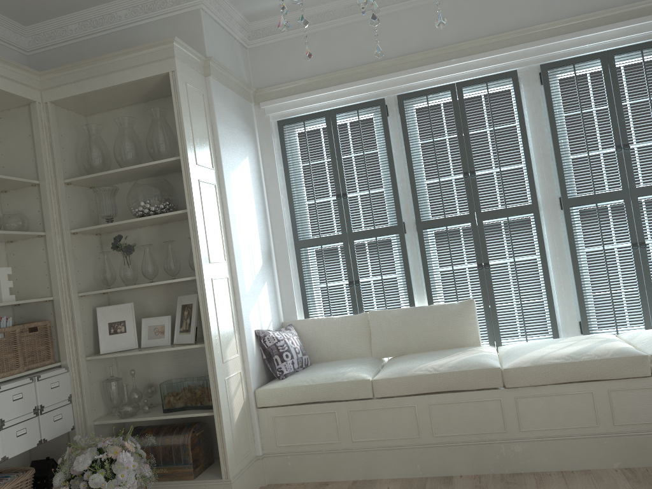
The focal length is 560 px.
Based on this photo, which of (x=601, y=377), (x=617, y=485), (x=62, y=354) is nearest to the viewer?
(x=617, y=485)

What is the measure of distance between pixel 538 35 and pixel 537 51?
112 mm

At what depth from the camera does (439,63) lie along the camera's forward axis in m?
4.14

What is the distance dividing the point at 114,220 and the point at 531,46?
316 centimetres

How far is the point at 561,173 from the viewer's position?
155 inches

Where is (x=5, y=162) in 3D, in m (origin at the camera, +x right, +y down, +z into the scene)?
(-2.07, -0.53, 3.65)

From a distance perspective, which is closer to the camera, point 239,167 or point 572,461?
point 572,461

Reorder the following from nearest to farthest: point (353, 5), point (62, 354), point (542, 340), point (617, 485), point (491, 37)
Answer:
1. point (617, 485)
2. point (62, 354)
3. point (542, 340)
4. point (491, 37)
5. point (353, 5)

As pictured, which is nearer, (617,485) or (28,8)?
(617,485)

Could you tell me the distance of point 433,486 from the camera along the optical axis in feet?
10.7

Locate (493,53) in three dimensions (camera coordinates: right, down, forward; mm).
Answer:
(1202, -1366, 4044)

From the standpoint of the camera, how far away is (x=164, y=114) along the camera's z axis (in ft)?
11.9

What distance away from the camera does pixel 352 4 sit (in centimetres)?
430

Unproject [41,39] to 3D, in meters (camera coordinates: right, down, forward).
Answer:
(-2.04, -1.48, 4.06)

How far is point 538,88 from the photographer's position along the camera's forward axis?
4.03 metres

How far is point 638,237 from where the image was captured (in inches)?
150

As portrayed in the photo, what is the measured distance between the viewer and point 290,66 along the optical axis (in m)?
4.46

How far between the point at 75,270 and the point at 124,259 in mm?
309

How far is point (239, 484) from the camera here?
11.0 feet

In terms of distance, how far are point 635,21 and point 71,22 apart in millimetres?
3893

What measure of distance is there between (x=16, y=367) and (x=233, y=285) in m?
1.32

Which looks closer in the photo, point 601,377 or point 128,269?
point 601,377

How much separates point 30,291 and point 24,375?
1.84 ft
